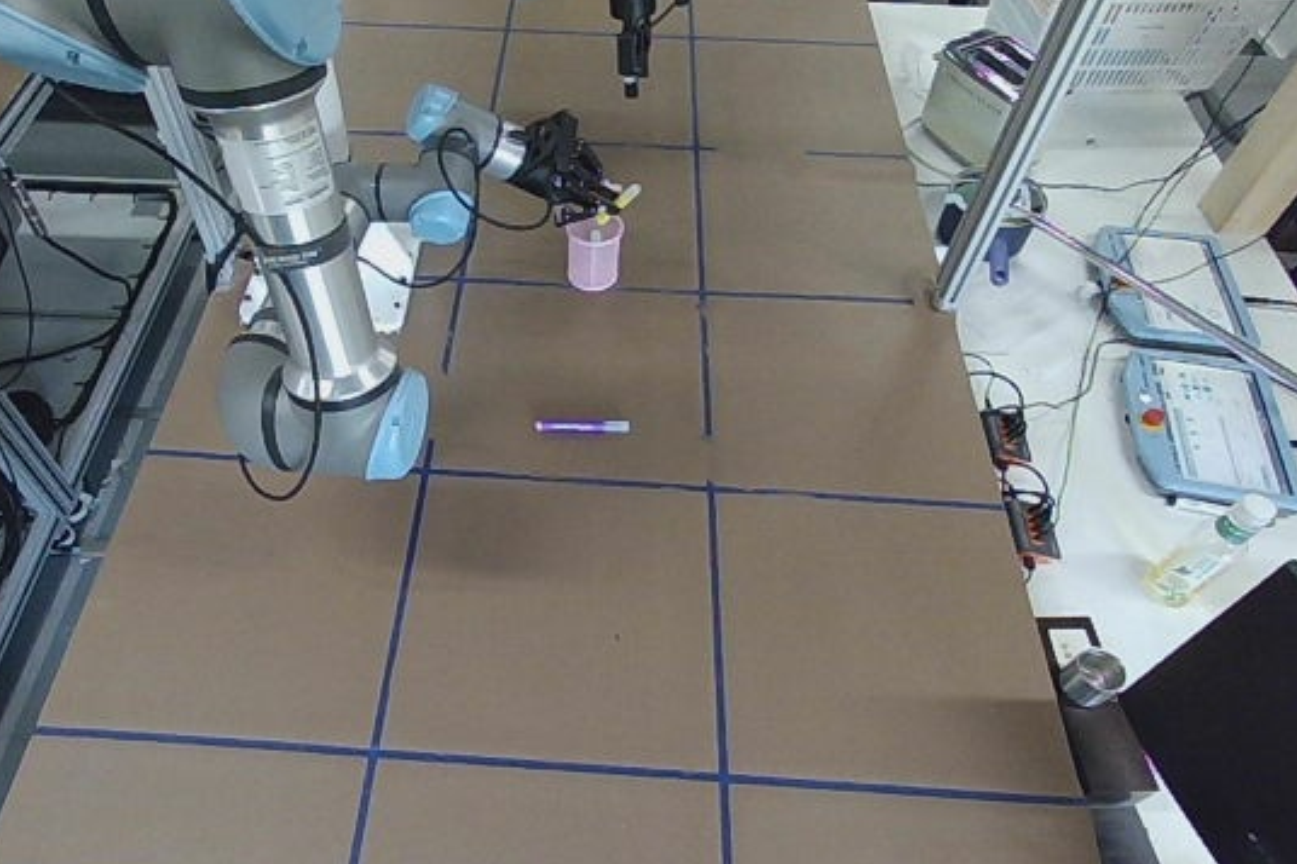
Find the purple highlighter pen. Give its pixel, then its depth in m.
(548, 424), 1.293 m
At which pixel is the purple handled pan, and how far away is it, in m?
(1012, 238), 1.614 m
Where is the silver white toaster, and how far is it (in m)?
(976, 81), 1.744 m
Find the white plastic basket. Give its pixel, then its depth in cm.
(1179, 10), 183.6 cm
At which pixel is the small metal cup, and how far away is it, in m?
(1092, 678), 1.090 m
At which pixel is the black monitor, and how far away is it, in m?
(1232, 715), 0.852 m
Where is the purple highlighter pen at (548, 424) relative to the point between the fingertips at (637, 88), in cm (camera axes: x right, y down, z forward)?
-15.2, 58.4, -20.9
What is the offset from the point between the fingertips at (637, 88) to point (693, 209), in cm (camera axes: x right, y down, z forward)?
10.9, 17.4, 9.0
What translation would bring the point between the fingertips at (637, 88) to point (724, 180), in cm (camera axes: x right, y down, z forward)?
17.6, 10.2, 14.6
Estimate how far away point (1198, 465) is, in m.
1.363
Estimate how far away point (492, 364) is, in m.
1.378
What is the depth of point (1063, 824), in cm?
97.7
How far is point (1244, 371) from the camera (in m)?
1.468
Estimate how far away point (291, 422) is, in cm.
90.6
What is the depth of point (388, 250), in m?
1.432
